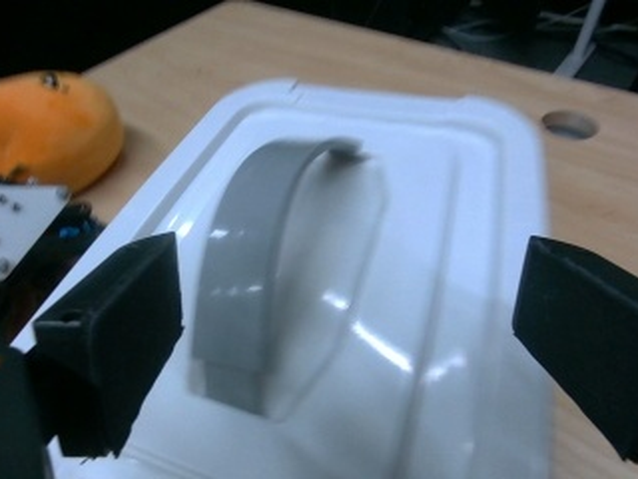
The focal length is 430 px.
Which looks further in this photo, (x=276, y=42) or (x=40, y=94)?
(x=276, y=42)

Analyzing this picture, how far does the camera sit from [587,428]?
0.789ft

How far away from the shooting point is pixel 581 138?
418mm

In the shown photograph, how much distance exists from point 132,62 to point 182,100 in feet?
0.474

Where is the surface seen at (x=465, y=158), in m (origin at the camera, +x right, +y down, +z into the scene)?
(0.068, -0.037, 0.203)

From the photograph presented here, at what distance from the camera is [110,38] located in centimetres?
74.0

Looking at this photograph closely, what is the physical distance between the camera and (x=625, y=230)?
0.331 meters

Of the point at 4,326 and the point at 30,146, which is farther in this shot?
the point at 30,146

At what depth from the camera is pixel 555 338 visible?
0.085 meters

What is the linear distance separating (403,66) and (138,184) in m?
0.331

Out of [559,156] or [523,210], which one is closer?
[523,210]

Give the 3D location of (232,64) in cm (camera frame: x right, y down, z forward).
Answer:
(-11.2, -22.6, 55.5)

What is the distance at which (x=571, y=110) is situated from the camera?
437 mm

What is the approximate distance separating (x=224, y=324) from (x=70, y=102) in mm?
343

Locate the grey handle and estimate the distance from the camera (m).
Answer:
(256, 270), 0.127 m

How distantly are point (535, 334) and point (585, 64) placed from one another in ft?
6.499

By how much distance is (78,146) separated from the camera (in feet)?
1.227

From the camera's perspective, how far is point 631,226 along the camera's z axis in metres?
0.333
